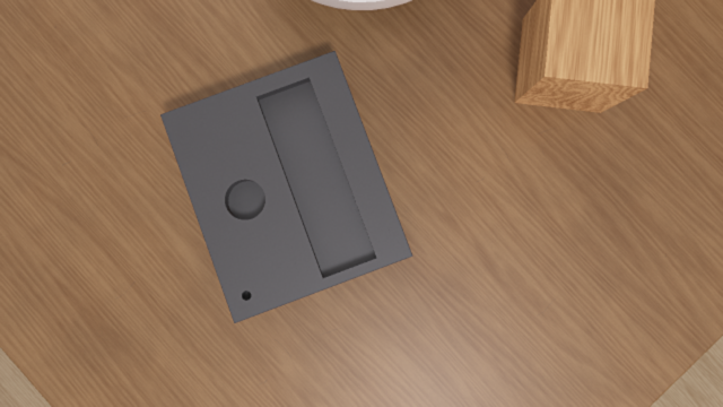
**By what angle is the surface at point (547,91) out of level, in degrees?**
90 deg

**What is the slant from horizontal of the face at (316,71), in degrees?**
0 deg

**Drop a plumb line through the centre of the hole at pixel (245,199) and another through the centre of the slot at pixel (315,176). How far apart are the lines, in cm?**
3.9 cm

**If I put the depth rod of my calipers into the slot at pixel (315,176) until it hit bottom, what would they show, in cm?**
0.7 cm

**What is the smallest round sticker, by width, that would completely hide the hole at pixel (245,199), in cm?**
2.1 cm

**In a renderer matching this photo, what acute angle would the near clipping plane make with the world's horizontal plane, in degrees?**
4 deg

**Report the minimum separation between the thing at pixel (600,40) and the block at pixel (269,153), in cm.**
8.7 cm

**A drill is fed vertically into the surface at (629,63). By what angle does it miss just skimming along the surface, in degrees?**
90 deg

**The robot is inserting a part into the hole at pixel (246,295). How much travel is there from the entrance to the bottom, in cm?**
0.8 cm

